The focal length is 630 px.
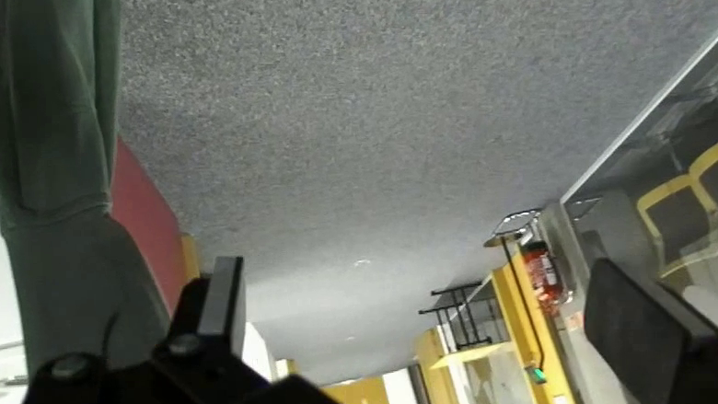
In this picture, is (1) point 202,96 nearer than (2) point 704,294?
Yes

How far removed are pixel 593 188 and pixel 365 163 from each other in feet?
7.148

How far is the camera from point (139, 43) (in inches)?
83.11

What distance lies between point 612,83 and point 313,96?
5.400ft

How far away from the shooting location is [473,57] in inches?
109.86

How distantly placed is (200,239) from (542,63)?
2355 millimetres

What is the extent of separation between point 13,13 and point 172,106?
1991mm

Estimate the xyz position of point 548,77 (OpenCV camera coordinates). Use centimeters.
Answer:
(90.0, -59.9, 315.1)

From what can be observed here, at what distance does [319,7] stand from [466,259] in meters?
4.644

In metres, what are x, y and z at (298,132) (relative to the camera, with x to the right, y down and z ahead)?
(-0.296, -0.334, 3.034)

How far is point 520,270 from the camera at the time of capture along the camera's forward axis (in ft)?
19.368

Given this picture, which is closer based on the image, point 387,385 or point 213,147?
point 213,147

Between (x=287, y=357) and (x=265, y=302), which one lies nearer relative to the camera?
(x=265, y=302)

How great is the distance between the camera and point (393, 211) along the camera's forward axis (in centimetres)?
450.8

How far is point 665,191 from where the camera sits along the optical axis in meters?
4.255

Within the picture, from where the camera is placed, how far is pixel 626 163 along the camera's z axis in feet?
14.961

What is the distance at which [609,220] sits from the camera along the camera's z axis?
503.9 centimetres

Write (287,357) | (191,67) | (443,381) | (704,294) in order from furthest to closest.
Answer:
(443,381) > (287,357) > (704,294) > (191,67)

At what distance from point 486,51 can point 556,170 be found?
6.540 ft

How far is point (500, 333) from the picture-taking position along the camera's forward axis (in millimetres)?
8155

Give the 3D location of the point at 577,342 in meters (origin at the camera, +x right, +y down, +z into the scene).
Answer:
(1.791, 1.169, 5.444)

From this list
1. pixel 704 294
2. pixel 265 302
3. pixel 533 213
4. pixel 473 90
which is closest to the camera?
pixel 473 90

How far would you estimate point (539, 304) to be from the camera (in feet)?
18.649
